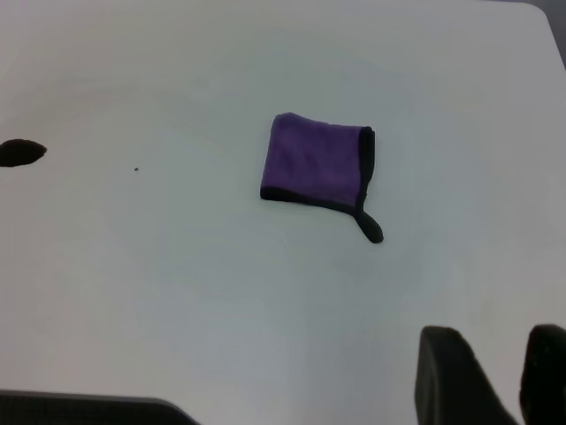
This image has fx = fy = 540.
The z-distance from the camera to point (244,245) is 53.7 cm.
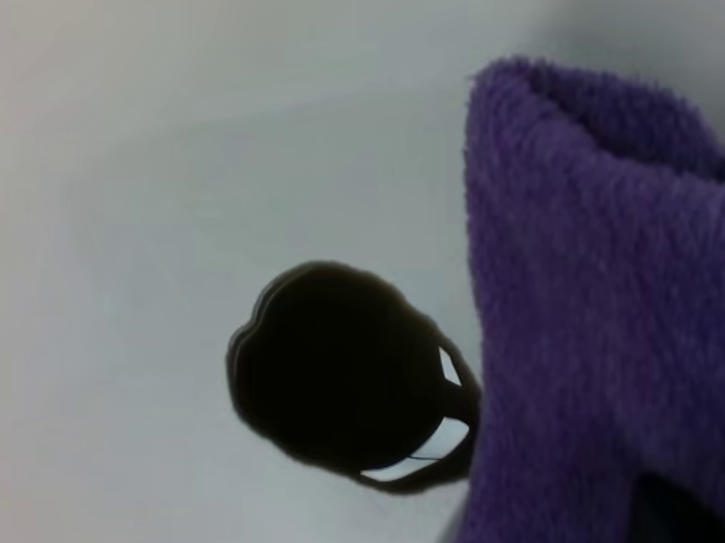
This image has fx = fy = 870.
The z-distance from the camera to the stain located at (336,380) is 17.5 cm.
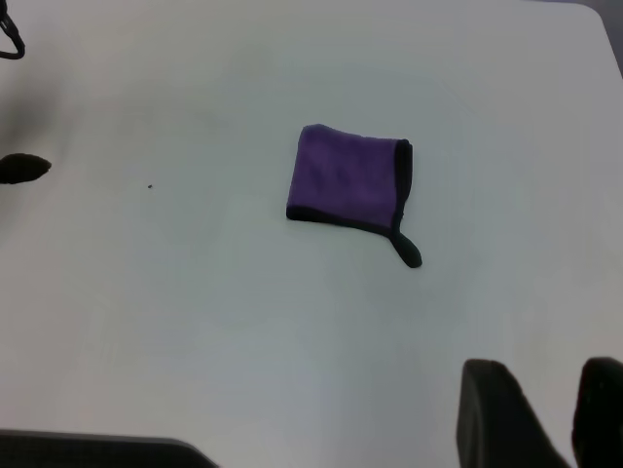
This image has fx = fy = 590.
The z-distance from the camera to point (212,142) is 62.5 cm.
